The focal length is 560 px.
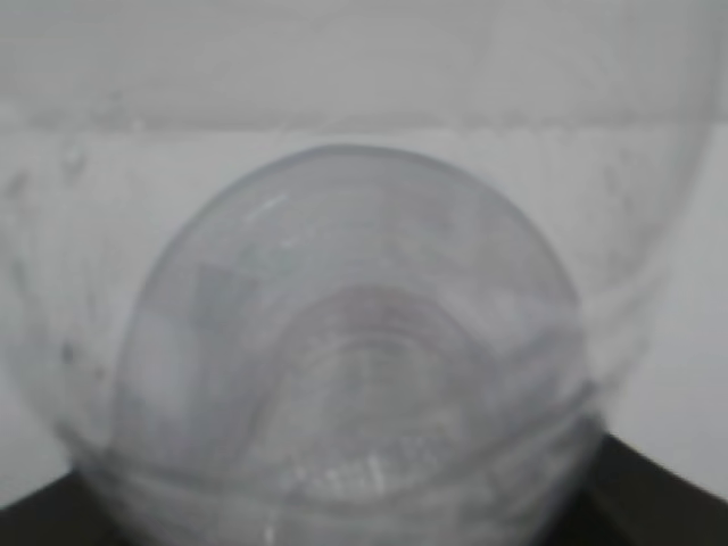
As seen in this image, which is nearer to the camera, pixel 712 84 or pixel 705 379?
pixel 705 379

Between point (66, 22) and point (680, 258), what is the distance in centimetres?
35.8

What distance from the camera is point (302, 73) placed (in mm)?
336

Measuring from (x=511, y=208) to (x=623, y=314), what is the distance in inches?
3.03

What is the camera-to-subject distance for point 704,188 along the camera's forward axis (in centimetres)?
30.0

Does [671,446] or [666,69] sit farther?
[666,69]

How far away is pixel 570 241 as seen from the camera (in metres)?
0.272

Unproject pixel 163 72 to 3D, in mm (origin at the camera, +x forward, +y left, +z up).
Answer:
(336, 122, 108)

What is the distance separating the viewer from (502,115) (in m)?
0.341

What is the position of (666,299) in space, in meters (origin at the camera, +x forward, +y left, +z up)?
(0.242, -0.129, -0.020)

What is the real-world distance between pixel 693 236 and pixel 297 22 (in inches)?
9.58

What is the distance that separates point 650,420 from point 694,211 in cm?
13.4

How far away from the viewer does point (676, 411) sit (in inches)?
7.98

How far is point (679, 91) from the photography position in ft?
1.134

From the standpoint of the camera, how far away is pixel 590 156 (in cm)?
32.0

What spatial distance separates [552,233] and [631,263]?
0.124 ft

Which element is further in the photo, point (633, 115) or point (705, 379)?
point (633, 115)

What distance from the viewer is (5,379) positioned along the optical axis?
0.739ft

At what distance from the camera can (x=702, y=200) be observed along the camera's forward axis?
0.956 feet

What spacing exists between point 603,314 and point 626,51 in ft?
0.603

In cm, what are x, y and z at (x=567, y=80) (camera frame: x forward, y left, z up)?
(34.0, -12.1, 10.5)
